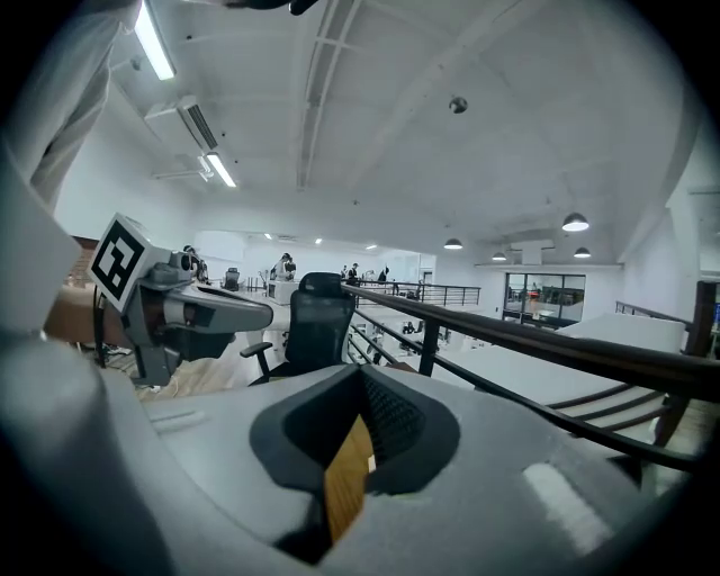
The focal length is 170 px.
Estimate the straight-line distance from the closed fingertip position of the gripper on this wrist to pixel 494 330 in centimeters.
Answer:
54.2

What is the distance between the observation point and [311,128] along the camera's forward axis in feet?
6.610

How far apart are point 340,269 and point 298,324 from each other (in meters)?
3.838

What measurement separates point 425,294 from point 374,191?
11.857 ft

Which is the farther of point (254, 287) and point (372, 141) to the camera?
point (254, 287)

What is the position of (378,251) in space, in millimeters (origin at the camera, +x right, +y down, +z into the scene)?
(539, -948, 5045)

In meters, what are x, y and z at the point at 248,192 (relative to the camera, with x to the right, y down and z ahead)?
(-2.783, -2.222, 3.450)

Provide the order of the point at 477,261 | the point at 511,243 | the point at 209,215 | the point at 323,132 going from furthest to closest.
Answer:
the point at 477,261 > the point at 511,243 > the point at 209,215 > the point at 323,132

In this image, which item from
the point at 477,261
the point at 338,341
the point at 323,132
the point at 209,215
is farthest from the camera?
the point at 477,261

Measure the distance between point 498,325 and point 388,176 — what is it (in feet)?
12.333

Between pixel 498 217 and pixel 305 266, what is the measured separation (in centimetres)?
570.3

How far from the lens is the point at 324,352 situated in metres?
1.093

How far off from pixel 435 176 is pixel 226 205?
4.940 metres

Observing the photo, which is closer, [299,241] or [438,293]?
[299,241]

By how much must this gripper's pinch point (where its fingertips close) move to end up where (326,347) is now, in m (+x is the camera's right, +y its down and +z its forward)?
(-0.223, 0.385, 0.992)

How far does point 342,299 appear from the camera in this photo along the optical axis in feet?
3.765

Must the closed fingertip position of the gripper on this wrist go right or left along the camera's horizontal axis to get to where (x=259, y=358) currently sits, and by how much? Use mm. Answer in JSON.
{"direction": "left", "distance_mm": 656}

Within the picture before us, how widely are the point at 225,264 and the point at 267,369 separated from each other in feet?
14.810

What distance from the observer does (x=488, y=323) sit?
0.460 meters

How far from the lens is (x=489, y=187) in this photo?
9.303 ft

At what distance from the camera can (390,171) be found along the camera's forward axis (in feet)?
10.270

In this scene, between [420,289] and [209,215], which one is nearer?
[209,215]

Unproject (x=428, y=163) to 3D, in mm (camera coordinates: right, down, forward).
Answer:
(1285, -2275, 2722)

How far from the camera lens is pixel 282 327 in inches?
47.23

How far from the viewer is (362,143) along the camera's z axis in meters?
2.469

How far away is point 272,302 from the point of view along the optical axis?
1847 mm

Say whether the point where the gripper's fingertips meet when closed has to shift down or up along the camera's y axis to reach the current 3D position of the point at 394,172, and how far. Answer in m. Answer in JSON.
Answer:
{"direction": "up", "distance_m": 2.361}
